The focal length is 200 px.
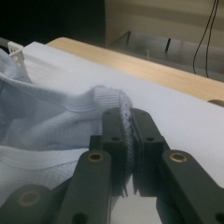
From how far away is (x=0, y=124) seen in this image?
0.213 meters

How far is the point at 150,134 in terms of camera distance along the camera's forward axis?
0.084m

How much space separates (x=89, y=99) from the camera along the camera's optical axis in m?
0.160

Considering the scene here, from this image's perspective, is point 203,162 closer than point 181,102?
Yes

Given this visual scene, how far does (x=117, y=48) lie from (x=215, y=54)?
0.783m

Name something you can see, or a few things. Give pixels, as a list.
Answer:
- cloth (24,126)

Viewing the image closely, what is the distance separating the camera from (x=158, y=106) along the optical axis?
1.204ft

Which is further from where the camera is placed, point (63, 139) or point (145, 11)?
point (145, 11)

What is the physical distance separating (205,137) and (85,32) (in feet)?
3.715

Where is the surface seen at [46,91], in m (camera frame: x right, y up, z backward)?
(-0.055, 0.017, -0.169)

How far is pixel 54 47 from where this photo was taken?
579 millimetres

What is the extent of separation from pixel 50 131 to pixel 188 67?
1483 mm

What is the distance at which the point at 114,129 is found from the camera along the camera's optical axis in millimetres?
87

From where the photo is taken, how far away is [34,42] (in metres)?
0.620

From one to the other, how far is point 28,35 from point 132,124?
40.16 inches

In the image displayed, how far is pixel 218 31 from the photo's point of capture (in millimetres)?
1252

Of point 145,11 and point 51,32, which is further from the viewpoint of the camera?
point 145,11

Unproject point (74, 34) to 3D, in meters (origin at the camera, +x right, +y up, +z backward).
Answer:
(-0.219, 0.457, -1.195)
